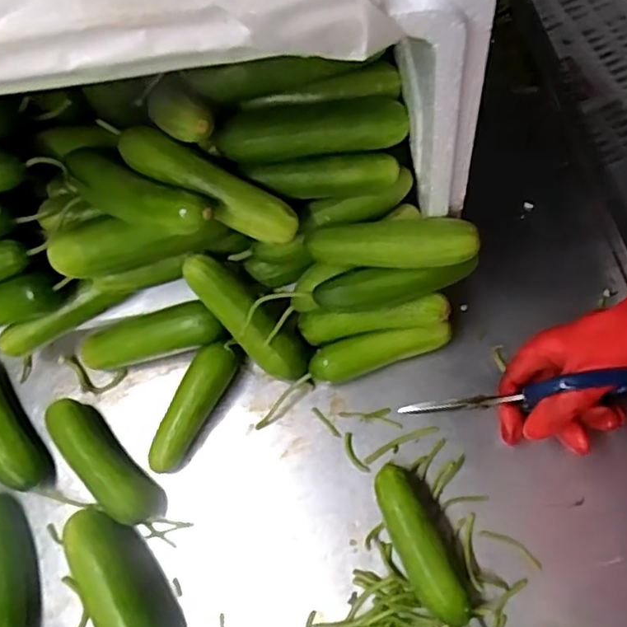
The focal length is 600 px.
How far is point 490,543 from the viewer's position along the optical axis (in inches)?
16.57

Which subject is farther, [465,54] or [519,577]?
[519,577]

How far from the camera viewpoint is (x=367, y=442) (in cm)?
46.2

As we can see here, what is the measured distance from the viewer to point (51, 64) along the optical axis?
247 mm

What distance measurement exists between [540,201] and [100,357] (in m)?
0.381

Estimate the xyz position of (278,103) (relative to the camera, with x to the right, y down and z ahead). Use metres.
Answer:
(-0.022, -0.142, 0.410)

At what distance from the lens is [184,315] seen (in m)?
0.473

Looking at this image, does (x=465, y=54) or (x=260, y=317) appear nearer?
(x=465, y=54)

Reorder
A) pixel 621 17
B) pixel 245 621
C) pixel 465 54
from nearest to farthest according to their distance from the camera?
pixel 465 54, pixel 245 621, pixel 621 17

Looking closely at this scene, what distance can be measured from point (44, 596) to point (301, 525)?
191 millimetres

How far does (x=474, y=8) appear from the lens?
244mm

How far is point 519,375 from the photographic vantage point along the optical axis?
1.370 feet

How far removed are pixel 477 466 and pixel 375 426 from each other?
0.273 ft

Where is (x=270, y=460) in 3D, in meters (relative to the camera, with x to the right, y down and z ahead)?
(-0.031, 0.113, 0.469)

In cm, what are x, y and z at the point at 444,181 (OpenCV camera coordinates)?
(7.9, -7.9, 35.1)

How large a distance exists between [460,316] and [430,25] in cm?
28.1

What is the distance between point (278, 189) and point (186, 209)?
0.235 feet

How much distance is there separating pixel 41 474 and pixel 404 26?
0.415 meters

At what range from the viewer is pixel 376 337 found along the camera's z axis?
1.474 feet

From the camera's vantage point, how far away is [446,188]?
0.359 m

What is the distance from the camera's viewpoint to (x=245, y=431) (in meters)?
0.482

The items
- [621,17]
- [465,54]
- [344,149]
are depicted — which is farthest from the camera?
[621,17]
